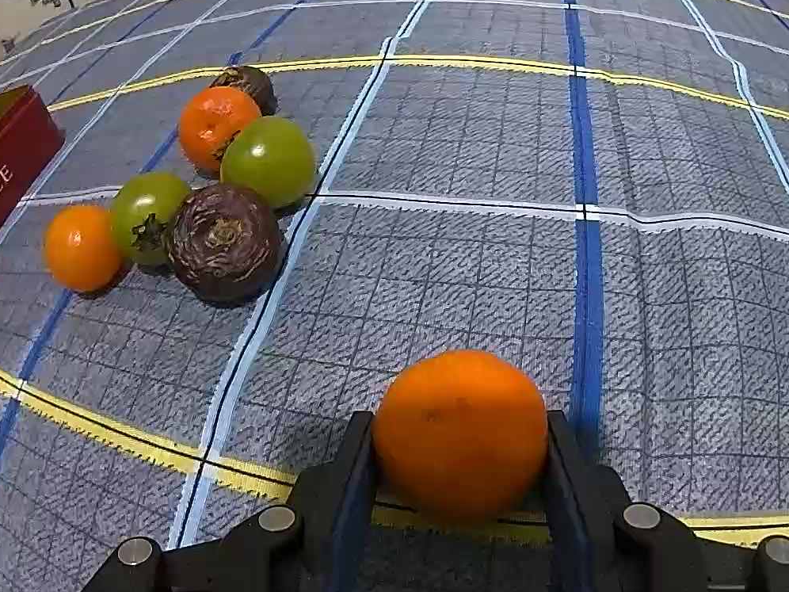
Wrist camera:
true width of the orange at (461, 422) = 1.5 in
